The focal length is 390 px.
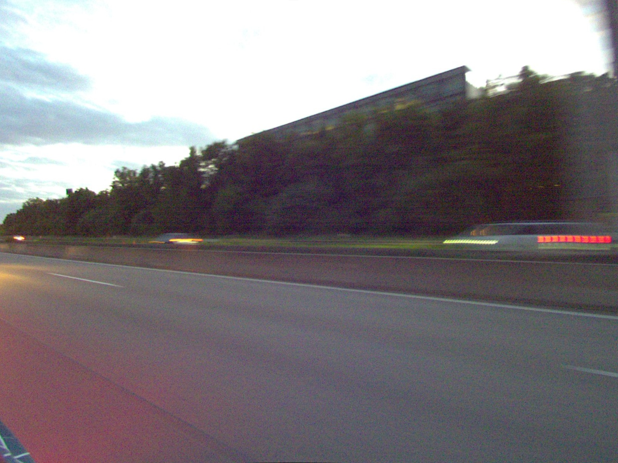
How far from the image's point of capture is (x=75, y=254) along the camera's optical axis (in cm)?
2496

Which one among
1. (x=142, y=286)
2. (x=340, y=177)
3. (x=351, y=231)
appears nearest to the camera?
(x=142, y=286)

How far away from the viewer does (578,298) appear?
7622 mm

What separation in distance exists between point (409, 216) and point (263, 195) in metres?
26.9

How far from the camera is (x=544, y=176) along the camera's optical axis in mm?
32465

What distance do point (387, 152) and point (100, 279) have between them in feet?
106

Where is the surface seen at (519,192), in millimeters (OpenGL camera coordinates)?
(18017, 3285, -33747)

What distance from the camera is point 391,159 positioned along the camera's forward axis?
4362 cm

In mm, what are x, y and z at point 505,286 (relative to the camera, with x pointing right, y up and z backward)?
(4234, -1164, -8495)

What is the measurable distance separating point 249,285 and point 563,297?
25.1ft

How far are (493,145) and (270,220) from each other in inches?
981

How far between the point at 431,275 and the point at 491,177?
2589 cm

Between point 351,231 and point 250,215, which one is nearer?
point 351,231

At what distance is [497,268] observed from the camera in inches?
343

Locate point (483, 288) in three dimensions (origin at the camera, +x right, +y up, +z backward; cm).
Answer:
(389, -124, -875)

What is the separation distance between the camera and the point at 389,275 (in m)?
10.3

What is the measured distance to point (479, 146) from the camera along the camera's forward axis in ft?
116

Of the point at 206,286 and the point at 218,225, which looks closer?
the point at 206,286

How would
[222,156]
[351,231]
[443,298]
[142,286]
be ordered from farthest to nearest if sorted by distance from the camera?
[222,156]
[351,231]
[142,286]
[443,298]

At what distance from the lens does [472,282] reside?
8.96m

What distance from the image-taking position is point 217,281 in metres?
12.6

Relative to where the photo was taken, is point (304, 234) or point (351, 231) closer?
point (351, 231)

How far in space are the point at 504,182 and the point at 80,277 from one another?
33860 mm
